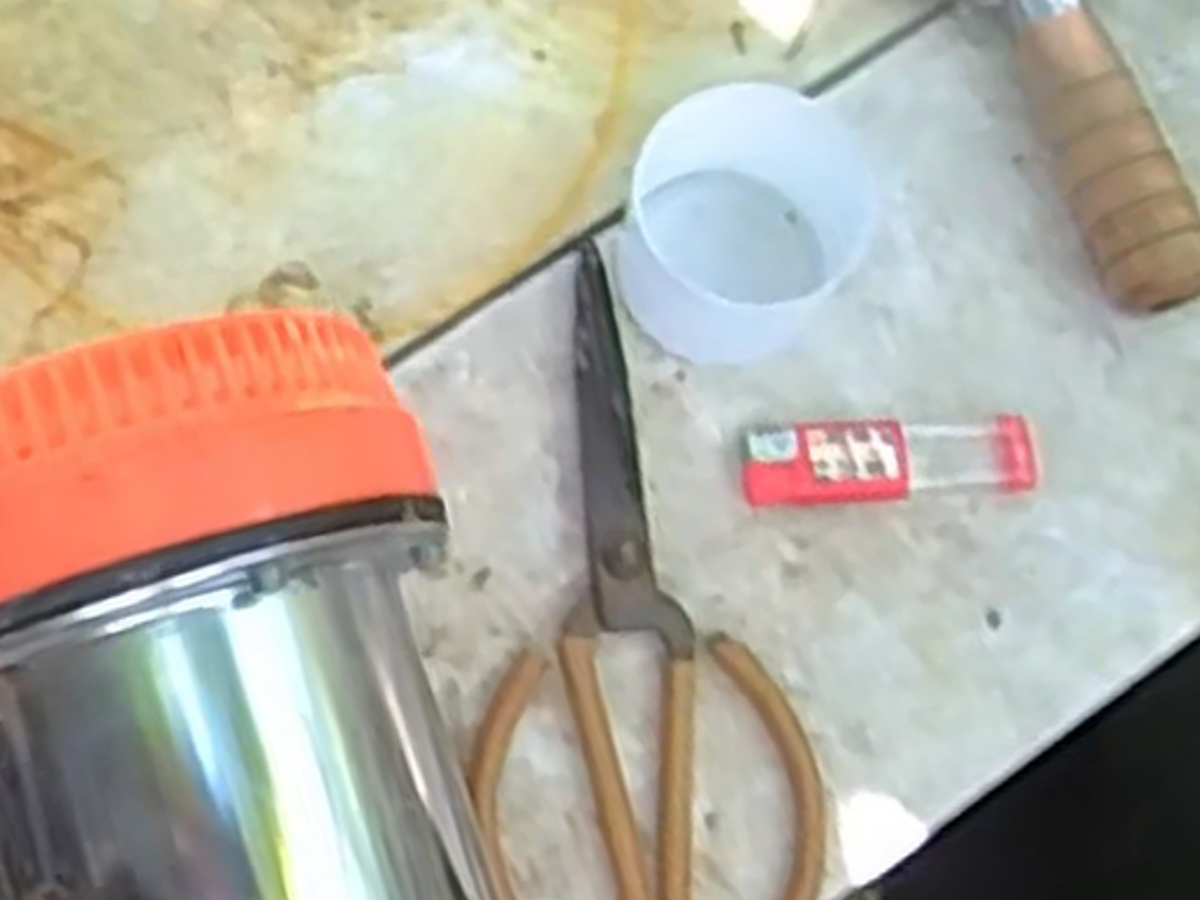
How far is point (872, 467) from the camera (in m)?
0.48
